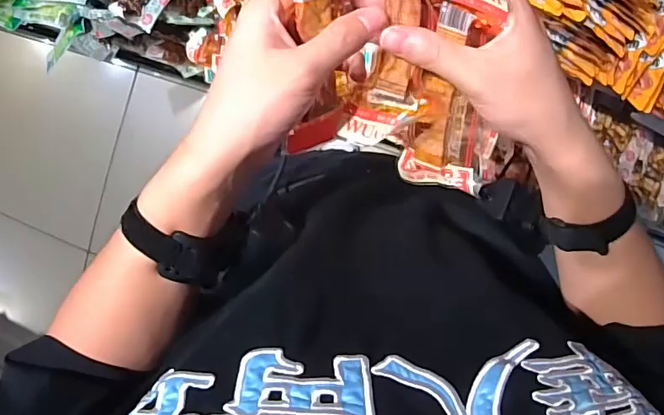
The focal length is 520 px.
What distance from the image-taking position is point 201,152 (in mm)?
279

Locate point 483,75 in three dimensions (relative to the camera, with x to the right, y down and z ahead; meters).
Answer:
(0.085, -0.071, 0.272)

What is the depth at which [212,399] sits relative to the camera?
0.768 ft

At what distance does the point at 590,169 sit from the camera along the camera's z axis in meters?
0.29

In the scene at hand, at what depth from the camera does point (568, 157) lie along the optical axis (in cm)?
28.2

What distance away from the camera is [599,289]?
344mm

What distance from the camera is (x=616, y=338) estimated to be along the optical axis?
0.33m

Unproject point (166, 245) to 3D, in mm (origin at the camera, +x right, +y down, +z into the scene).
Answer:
(-98, 24, 299)

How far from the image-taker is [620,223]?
314mm

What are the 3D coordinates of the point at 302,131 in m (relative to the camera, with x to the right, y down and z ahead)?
(-0.020, -0.050, 0.339)

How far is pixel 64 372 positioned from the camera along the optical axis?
29.5 cm

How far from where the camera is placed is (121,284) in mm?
306

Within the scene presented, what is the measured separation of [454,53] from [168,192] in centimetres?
18.0
